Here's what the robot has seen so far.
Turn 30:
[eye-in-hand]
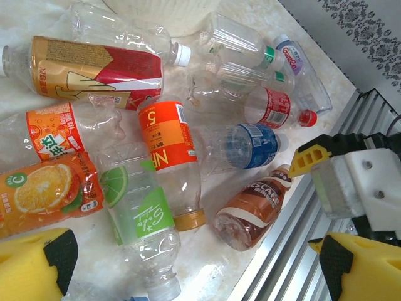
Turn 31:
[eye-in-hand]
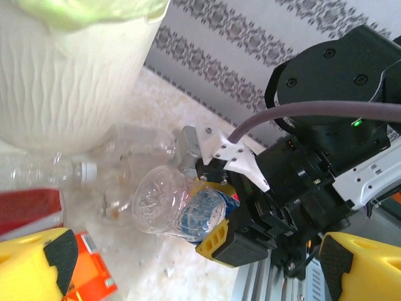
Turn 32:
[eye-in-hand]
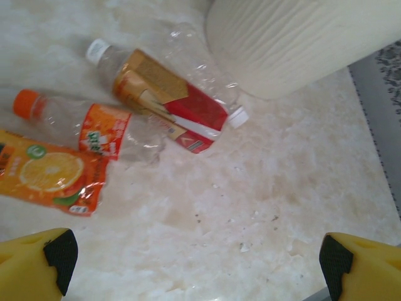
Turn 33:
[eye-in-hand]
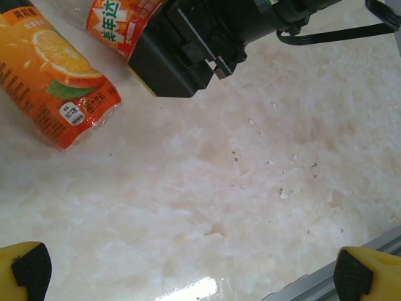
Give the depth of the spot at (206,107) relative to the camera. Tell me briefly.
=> Around 31.7 centimeters.
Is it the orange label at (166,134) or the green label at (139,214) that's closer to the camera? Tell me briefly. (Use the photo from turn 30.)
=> Going with the green label.
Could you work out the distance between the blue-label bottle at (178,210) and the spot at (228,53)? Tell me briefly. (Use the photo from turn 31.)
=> Estimated: 56.9 centimeters.
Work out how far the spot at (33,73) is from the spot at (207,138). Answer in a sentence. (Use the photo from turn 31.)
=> I'd say 23.3 centimeters.
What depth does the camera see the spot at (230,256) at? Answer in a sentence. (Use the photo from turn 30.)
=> It's about 32.0 centimeters away.
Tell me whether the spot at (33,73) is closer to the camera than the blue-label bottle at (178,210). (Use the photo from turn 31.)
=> no
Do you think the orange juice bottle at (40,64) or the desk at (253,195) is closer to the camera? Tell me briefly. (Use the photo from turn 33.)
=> Closer: the orange juice bottle
